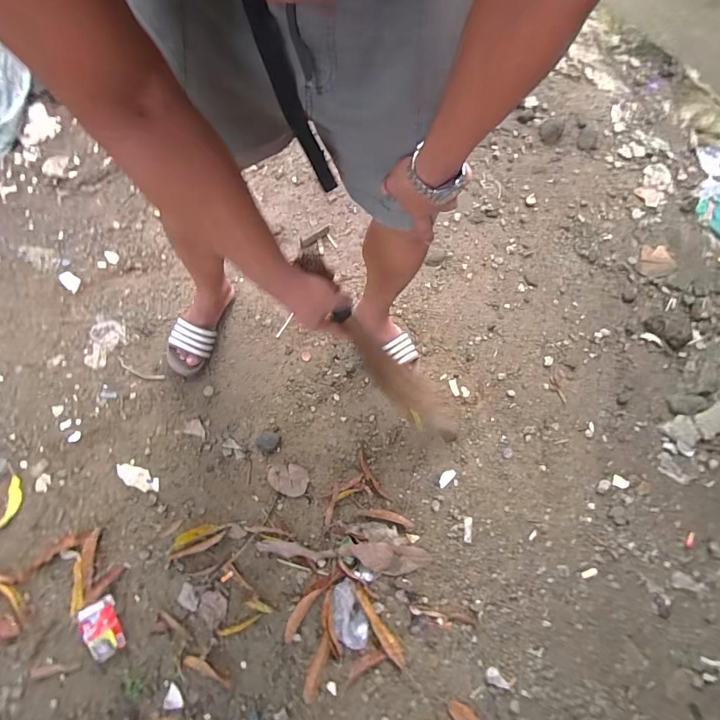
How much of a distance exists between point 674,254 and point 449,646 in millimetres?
1224

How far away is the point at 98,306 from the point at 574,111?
5.399 feet

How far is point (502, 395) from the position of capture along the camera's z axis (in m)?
1.027

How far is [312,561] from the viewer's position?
890mm

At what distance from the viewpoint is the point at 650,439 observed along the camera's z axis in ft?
3.292

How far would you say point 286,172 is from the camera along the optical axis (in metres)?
1.195

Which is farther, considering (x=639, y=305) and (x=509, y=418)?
(x=639, y=305)

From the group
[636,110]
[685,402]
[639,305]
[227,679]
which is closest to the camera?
[227,679]

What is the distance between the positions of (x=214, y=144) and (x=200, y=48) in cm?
14.0

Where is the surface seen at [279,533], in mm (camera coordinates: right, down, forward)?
(-184, 395, 902)

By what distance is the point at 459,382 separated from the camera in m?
1.023

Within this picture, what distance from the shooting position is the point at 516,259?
116.9 centimetres

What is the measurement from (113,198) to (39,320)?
39.4 cm

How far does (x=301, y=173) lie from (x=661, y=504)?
4.260ft

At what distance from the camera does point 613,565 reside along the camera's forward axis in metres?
0.909

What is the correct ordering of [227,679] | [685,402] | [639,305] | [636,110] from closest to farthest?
[227,679] < [685,402] < [639,305] < [636,110]

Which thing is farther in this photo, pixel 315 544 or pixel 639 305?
pixel 639 305

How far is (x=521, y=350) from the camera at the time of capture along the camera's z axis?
3.521 ft

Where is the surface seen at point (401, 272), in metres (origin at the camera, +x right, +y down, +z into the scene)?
(0.082, -0.174, 0.787)

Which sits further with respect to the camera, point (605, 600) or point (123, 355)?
point (123, 355)

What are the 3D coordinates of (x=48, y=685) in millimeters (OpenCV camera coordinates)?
(-672, 703, 856)

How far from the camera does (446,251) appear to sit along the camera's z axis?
1.159 meters

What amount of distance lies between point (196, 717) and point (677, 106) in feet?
7.538
